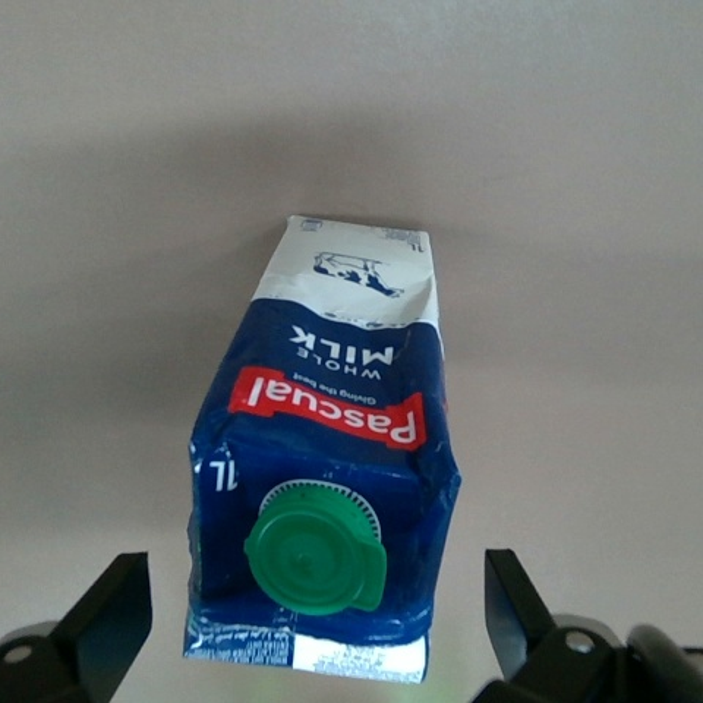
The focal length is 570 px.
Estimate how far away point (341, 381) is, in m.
0.174
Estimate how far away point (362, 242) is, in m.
0.271
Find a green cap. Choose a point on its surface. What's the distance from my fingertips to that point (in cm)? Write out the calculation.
Where the fingertips would meet: at (317, 560), depth: about 16.4 cm
Green cap: at (317, 557), depth: about 13.6 cm
Ahead = object depth - fingertip depth = 13.6 - 16.4 = -2.8 cm
Right of the fingertips: about 0.2 cm
Down from the fingertips: about -1.1 cm
Distance = sqrt(ahead^2 + right^2 + down^2) = sqrt((-2.8)^2 + 0.2^2 + (-1.1)^2) = 3.0 cm
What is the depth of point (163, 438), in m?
0.367
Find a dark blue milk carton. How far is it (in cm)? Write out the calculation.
Pixel: (327, 476)
Opposite edges: (194, 430), (452, 461)
Apparent size = sqrt((452 - 194)^2 + (461 - 430)^2) = 260 px
True size: about 6.7 cm
Distance = focal length * true size / apparent size = 570 * 6.7 / 260 = 14.7 cm
